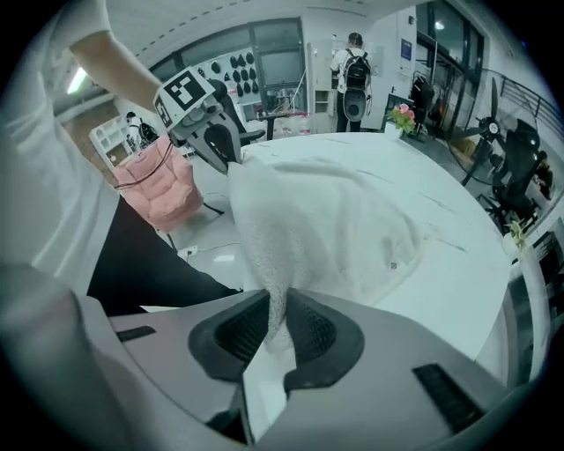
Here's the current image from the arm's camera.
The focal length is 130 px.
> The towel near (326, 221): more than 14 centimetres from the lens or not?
Yes.
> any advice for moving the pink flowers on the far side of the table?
keep upright, don't crush the blooms
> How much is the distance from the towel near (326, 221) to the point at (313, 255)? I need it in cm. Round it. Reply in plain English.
Best guess: 7 centimetres.
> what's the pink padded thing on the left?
an armchair
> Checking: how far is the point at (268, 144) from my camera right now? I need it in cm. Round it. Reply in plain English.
Maybe 41 centimetres.
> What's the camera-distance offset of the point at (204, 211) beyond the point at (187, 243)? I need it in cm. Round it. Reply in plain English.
Depth difference is 25 centimetres.
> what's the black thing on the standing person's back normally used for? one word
carrying
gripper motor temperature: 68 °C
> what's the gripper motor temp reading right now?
68 °C
